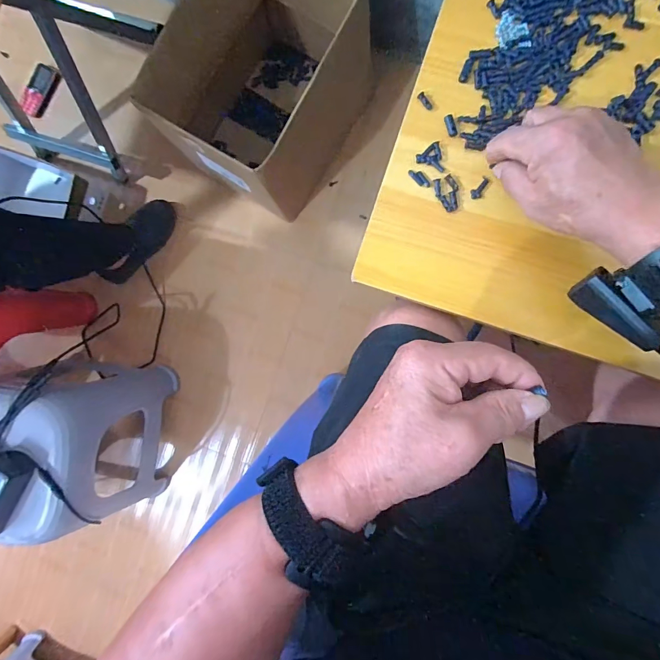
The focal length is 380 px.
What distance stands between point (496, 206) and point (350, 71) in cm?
47.8

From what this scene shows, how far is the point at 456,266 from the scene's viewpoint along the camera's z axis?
1.149 ft

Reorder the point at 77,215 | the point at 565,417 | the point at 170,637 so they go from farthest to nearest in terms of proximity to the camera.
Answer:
the point at 77,215 > the point at 565,417 > the point at 170,637

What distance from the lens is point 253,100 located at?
87.4 centimetres

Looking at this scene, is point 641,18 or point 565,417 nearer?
point 641,18

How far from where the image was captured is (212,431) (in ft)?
3.008

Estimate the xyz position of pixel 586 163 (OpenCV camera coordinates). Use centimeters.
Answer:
(17.3, -11.2, 25.3)

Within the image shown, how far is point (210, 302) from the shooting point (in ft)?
3.037

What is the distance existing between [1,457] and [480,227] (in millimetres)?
799

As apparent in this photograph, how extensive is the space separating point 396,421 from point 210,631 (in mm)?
141

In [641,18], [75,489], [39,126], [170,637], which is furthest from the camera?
[39,126]

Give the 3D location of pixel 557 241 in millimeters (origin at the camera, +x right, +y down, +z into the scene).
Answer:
(199, -78, 331)

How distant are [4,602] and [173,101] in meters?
1.392

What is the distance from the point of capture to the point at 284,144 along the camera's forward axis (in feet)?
2.058

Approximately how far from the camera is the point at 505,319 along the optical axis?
346 mm

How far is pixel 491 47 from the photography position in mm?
339

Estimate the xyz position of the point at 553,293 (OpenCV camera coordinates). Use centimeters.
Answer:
(19.9, -3.3, 33.6)

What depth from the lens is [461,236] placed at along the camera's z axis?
0.349 metres

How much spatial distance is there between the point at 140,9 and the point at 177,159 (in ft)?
1.513

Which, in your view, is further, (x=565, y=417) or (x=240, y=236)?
(x=240, y=236)

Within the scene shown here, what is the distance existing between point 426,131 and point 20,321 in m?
0.864

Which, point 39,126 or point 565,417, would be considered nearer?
point 565,417

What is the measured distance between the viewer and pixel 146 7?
1023 mm
